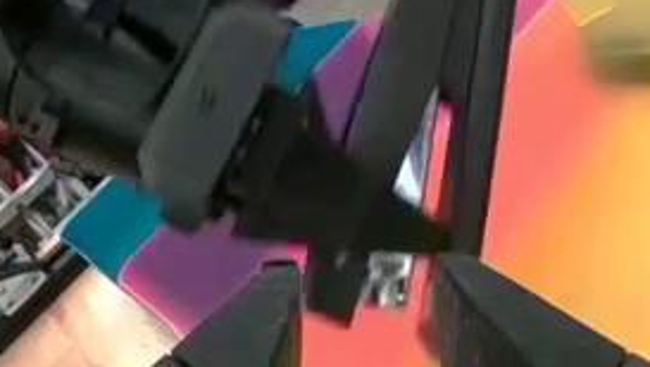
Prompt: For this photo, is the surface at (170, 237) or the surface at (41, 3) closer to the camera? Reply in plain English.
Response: The surface at (41, 3) is nearer.

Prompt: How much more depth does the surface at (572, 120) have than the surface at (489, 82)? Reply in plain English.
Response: Close to 11.3 cm.

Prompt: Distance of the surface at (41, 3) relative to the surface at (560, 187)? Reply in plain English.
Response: It comes to 25.1 cm.

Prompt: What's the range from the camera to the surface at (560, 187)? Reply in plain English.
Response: About 37.5 cm.

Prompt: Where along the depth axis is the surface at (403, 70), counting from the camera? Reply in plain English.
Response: Approximately 26.9 cm.

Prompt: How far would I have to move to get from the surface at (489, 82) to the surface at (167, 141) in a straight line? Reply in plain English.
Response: It comes to 13.0 cm.

